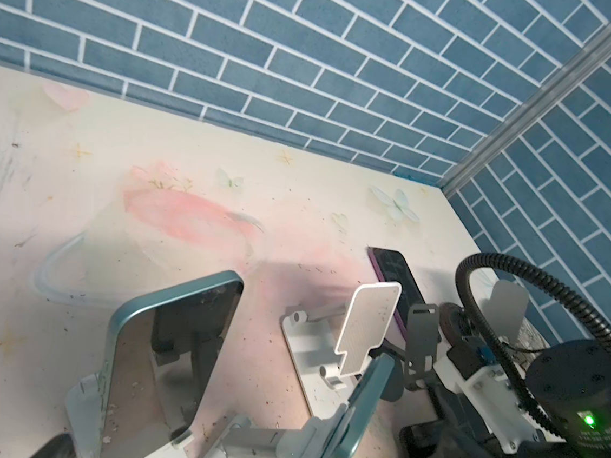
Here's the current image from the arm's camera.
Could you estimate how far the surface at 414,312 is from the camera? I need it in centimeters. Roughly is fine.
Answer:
41 cm
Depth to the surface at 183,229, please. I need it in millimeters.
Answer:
412 mm
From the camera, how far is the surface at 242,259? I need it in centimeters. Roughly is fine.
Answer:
44 cm
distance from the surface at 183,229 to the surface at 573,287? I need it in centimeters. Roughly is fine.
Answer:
76 cm
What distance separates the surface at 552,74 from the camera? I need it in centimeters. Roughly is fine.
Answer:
81 cm
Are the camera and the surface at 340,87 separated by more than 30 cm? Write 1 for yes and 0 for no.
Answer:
1
